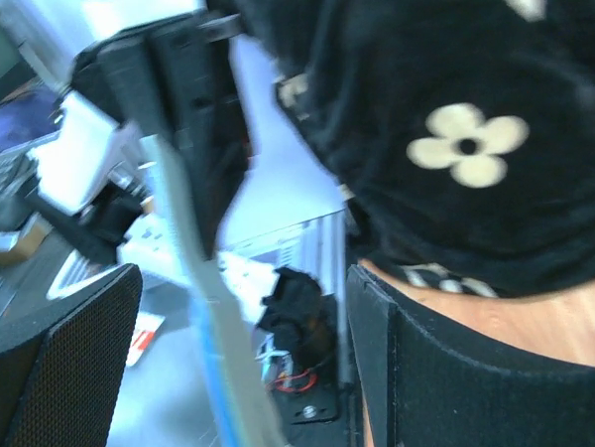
Input: Of the point at <138, 39> and the point at <501, 337>, which has the smaller depth?
Output: the point at <138, 39>
Input: What's the camera's distance to the point at <181, 102>?
Output: roughly 0.222m
Input: What is the distance between the camera and the point at <559, 33>?
Output: roughly 0.450m
Input: Can you tell me whether the point at <358, 163> or the point at <47, 386> is closer to the camera?
Output: the point at <47, 386>
Input: please estimate depth for the point at <376, 204>
Output: roughly 0.595m
Input: Measure the point at <138, 39> to the point at <559, 33>, straight line.
Output: roughly 0.431m
